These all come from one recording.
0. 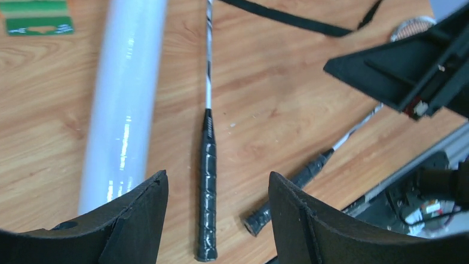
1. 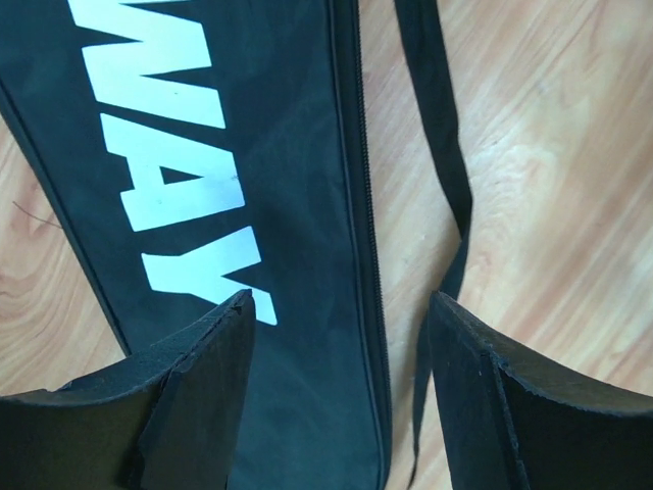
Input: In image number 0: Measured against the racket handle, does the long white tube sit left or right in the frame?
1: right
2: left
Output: 2
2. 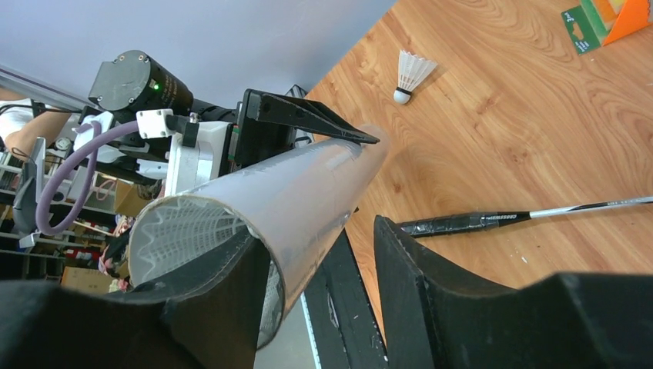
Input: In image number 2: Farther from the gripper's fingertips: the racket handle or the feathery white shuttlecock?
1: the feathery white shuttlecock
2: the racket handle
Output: 1
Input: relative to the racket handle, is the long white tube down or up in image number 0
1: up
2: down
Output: 1
